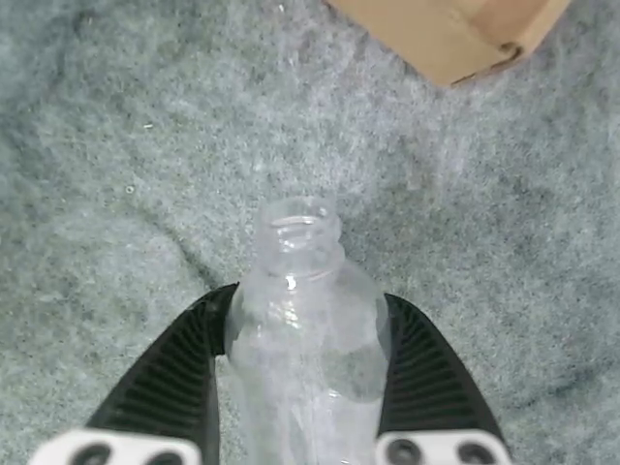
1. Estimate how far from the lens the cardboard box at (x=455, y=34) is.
0.113 metres
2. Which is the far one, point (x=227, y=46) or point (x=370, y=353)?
Point (x=227, y=46)
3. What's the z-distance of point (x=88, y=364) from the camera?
0.173 metres
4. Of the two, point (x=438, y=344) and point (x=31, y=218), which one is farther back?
Point (x=31, y=218)
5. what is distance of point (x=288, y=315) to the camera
0.117 metres
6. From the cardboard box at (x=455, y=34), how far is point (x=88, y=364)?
0.173 metres
